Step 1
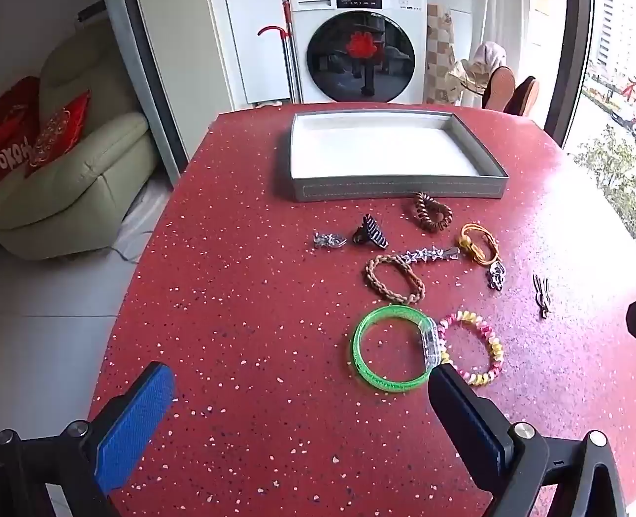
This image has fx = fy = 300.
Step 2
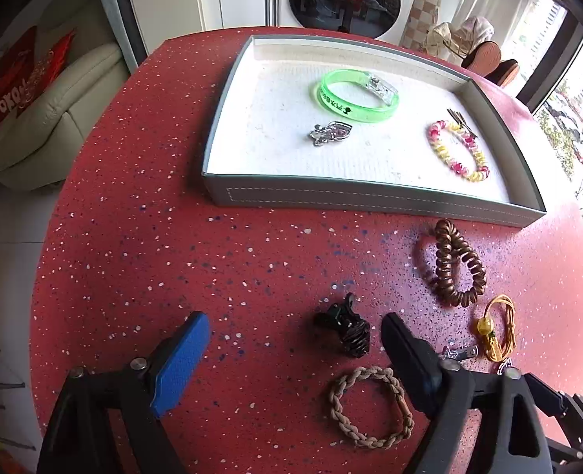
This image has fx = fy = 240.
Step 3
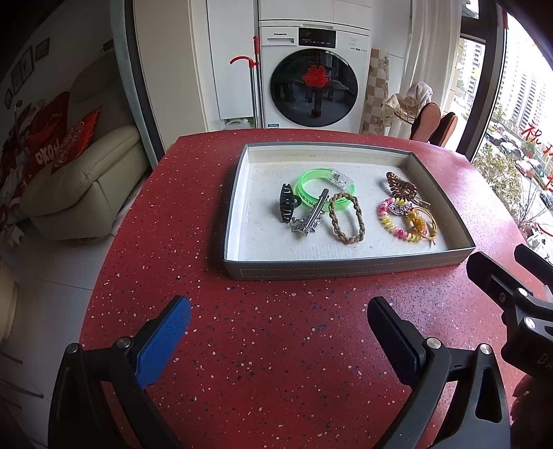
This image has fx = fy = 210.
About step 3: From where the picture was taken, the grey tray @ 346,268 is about 7.2 inches away.
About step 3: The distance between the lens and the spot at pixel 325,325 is 6.8 inches.
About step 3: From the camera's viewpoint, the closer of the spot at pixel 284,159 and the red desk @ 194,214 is the red desk @ 194,214.
